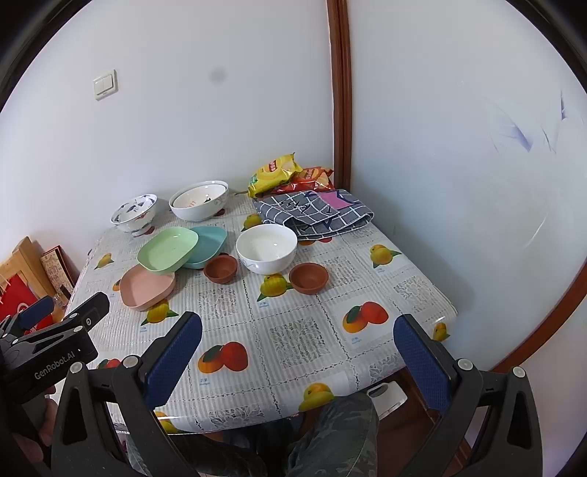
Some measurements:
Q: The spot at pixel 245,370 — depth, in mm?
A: Close to 300 mm.
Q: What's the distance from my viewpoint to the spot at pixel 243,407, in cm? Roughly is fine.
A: It's 25 cm away.
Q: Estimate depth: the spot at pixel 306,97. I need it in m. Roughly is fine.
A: Roughly 0.67 m.
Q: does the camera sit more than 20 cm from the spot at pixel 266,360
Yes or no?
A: yes
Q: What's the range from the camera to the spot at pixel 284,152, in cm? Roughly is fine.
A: Its depth is about 77 cm.
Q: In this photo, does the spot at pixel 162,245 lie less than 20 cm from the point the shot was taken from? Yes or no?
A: no
